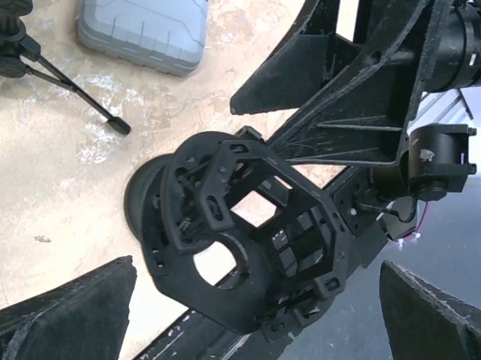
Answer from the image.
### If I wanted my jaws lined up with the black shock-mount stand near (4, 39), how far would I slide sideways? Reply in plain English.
The left/right displacement of the black shock-mount stand near (4, 39) relative to the tool tip is 20.0 centimeters to the left.

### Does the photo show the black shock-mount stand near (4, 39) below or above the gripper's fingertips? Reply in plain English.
The black shock-mount stand near (4, 39) appears above the gripper's fingertips in the photo.

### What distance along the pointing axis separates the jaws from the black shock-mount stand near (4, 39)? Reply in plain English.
The remaining forward travel before the fingers are even with the black shock-mount stand near (4, 39) is 21.2 centimeters.

